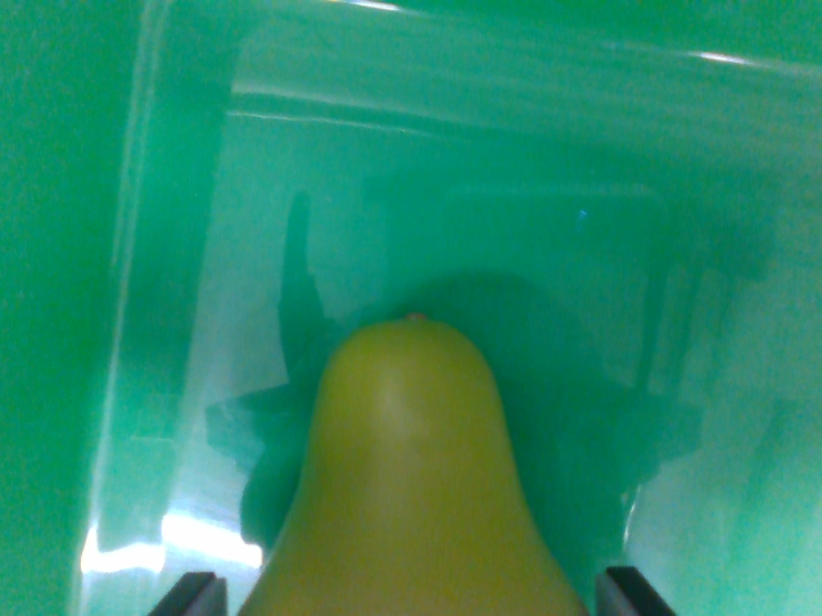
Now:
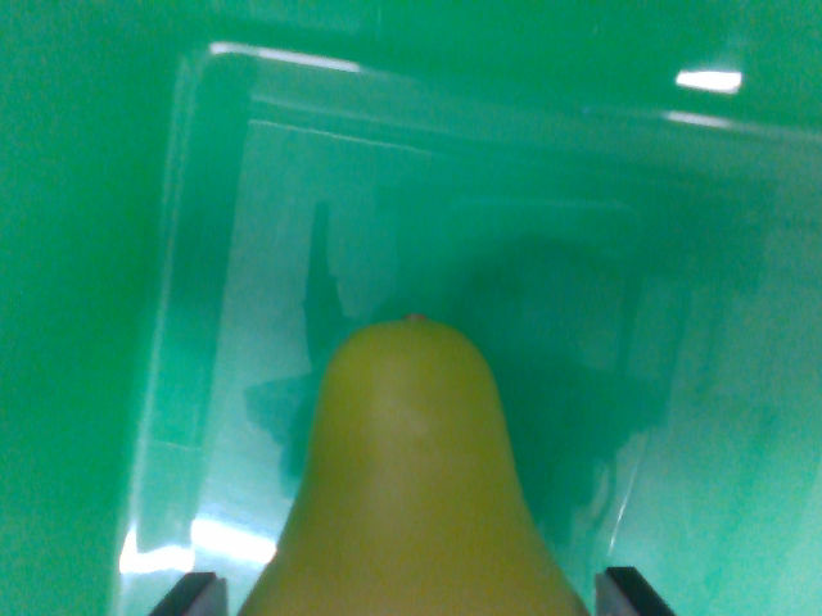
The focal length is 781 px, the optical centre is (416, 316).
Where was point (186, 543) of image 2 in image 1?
[156, 541]
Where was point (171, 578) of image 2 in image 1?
[138, 577]
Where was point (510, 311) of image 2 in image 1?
[512, 296]
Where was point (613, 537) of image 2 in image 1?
[618, 543]
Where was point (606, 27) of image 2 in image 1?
out of view
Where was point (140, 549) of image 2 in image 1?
[102, 548]
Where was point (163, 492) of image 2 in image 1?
[130, 486]
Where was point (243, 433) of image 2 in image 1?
[218, 423]
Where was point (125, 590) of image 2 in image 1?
[86, 591]
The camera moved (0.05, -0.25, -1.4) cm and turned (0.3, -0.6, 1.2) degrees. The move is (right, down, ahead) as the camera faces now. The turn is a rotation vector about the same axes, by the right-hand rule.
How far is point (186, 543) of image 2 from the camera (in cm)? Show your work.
Match in image 1: (156, 541)
Lens distortion: small
Corrected for the turn = (156, 541) rotated by (-0.3, 0.6, -1.2) degrees = (169, 550)
Shift in x = 169 - 186 = -17 px
Pixels from centre = 169 - 416 = -247 px
Depth = (focal length · move right - pixels from centre · move ahead) / shift = (781 · 0.05 - (-247) · (-1.4)) / (-17) = (39.05 - 345.8) / (-17) = -306.75 / (-17) = 18.0 cm
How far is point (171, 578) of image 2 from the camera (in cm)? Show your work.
Match in image 1: (138, 577)
Lens distortion: small
Corrected for the turn = (138, 577) rotated by (-0.3, 0.6, -1.2) degrees = (152, 586)
Shift in x = 152 - 171 = -19 px
Pixels from centre = 152 - 416 = -264 px
Depth = (focal length · move right - pixels from centre · move ahead) / shift = (781 · 0.05 - (-264) · (-1.4)) / (-19) = (39.05 - 369.6) / (-19) = -330.55 / (-19) = 17.4 cm
